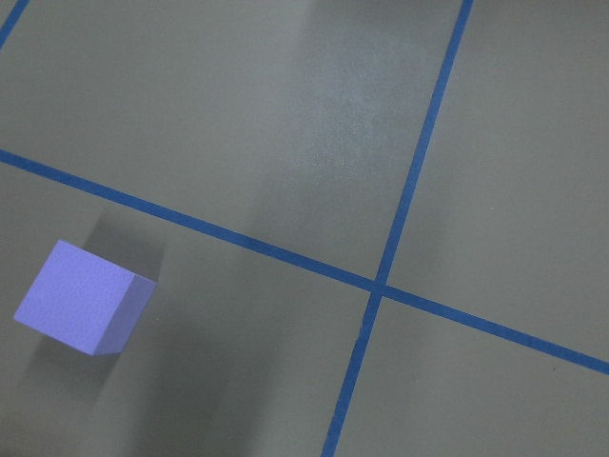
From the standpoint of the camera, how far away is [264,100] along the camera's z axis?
0.413 m

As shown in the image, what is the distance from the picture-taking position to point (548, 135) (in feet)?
1.401

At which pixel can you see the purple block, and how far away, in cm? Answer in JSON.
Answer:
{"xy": [82, 297], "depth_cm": 30.5}

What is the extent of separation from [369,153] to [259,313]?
0.177 meters

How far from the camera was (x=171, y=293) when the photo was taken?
36.9 cm

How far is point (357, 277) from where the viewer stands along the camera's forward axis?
15.11 inches

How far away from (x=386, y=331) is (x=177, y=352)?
0.576 feet

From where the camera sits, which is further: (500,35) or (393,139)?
(500,35)

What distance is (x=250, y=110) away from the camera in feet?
1.344

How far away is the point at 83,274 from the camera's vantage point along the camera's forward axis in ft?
1.013

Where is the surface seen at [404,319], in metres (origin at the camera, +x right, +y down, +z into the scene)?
(0.086, 0.080, 0.379)

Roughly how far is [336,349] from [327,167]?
16.2 centimetres

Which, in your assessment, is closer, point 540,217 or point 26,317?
point 26,317

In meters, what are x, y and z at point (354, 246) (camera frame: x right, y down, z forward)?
(0.044, 0.017, 0.390)

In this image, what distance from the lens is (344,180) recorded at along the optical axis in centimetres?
40.2

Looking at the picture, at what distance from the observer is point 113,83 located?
405mm

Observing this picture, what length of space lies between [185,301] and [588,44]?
0.476m

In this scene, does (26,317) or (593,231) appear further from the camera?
(593,231)
